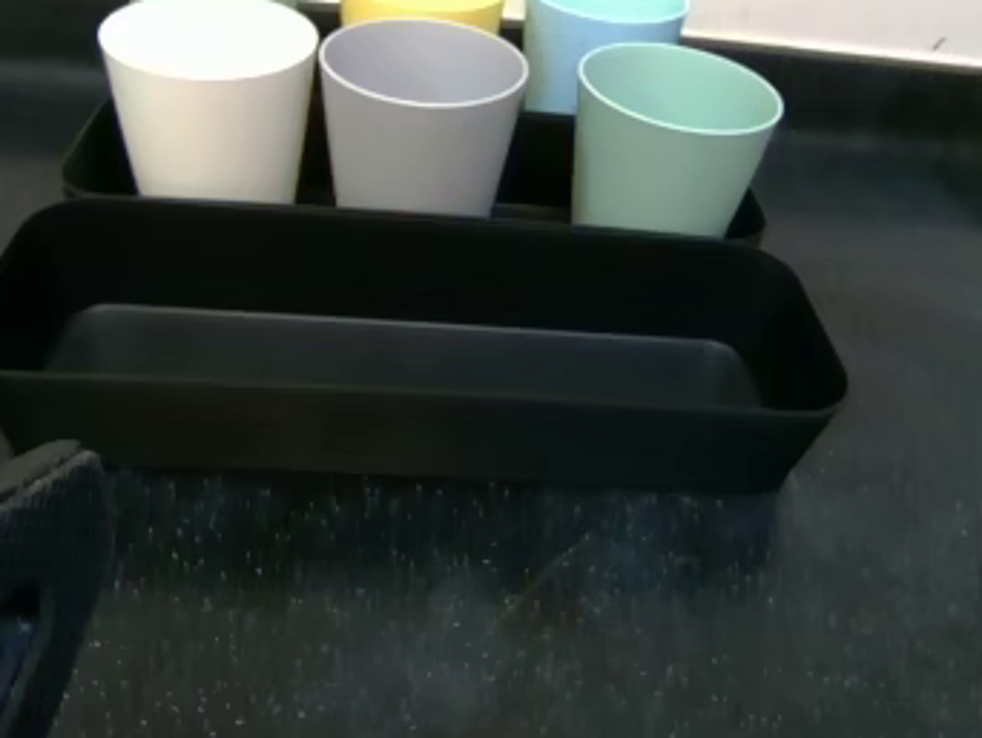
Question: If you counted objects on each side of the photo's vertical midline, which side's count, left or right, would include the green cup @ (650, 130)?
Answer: Right.

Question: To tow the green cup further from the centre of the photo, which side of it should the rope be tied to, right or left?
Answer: Right.

